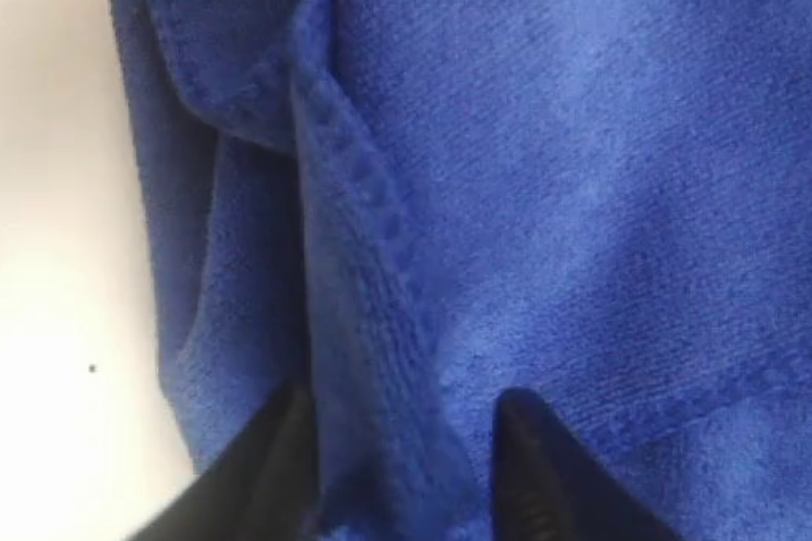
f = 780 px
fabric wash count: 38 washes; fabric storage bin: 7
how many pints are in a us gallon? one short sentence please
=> there are 8 pints in a us gallon.
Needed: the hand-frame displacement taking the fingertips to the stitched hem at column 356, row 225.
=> Left: 6mm, up: 37mm, back: 3mm
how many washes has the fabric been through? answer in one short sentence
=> the fabric has been through 38 washes.
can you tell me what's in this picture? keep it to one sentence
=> a close-up of a folded blue piece of fabric on a pale surface, with two dark gripper fingers at the bottom edge.
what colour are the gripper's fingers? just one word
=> black
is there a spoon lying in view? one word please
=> no
